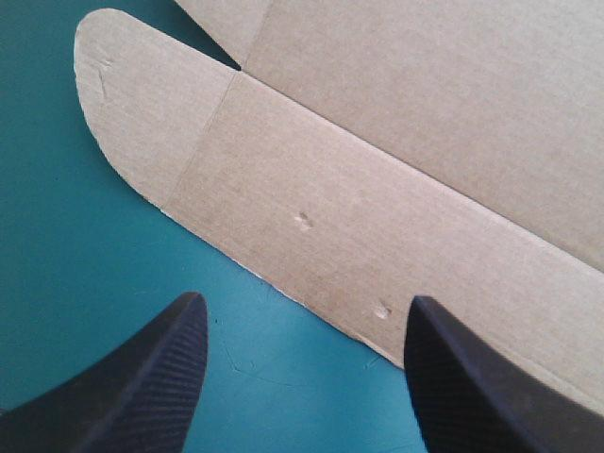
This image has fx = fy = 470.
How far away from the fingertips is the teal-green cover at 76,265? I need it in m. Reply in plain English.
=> Close to 0.220 m.
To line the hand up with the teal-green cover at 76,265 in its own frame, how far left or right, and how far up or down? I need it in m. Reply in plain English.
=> Move the gripper 0.141 m to the left and 0.065 m down.
